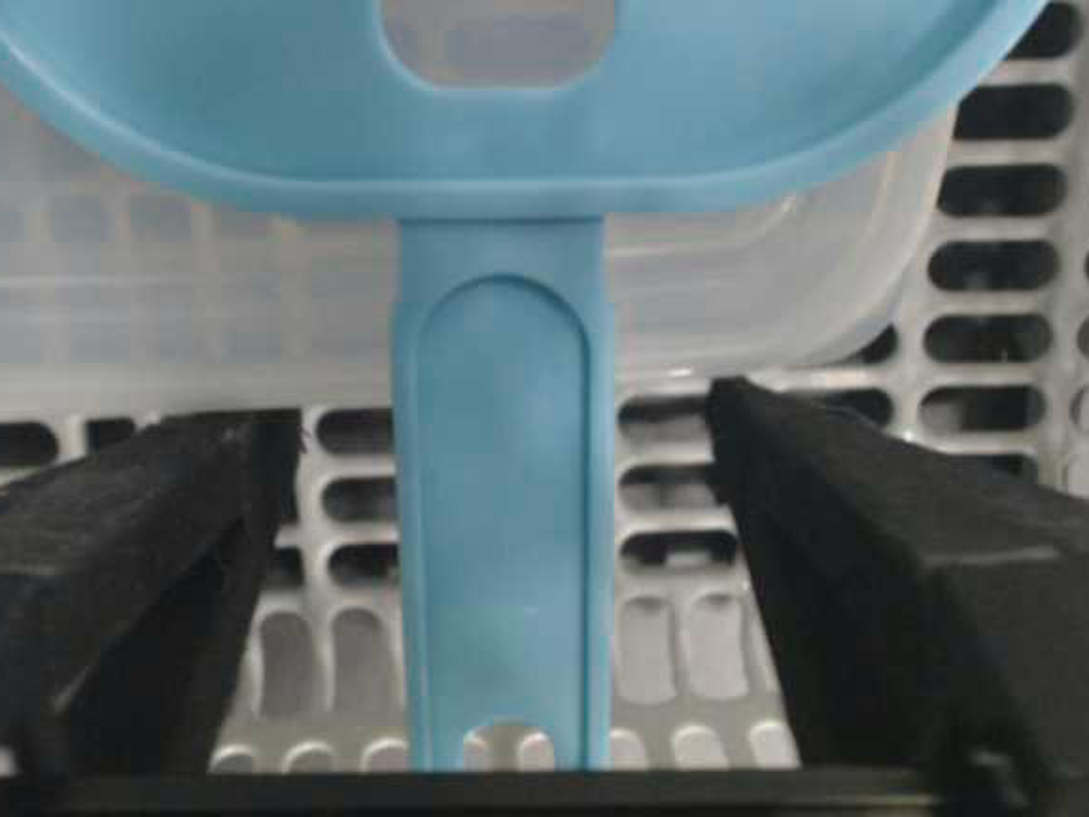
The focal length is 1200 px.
What depth would a depth sensor at the camera report for the handle at pixel <503, 553>? Use cm.
Answer: 14.3 centimeters.
Find the true width of the handle at pixel <503, 553>. Use cm.
Answer: 2.5 centimeters.
